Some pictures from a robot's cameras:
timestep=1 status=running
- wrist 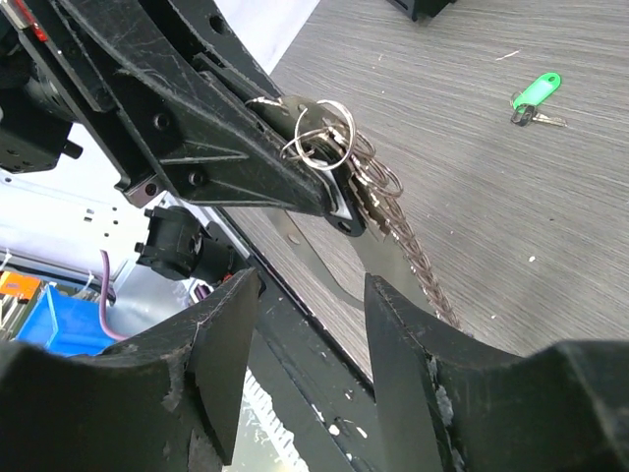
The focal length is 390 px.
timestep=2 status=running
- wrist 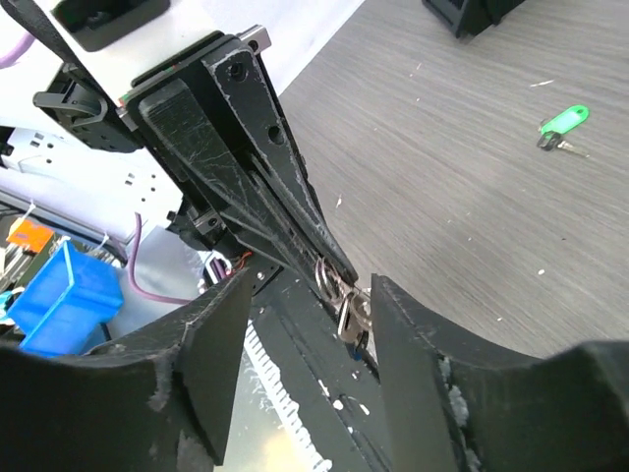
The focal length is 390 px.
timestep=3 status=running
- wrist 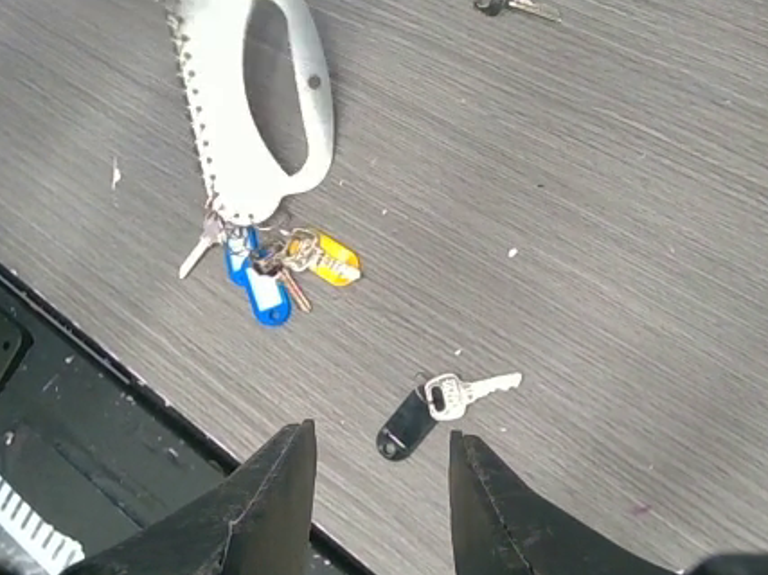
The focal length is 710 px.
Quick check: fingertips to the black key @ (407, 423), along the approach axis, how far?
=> Approx. 14.4 centimetres
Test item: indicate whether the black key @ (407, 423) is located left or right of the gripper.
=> Right
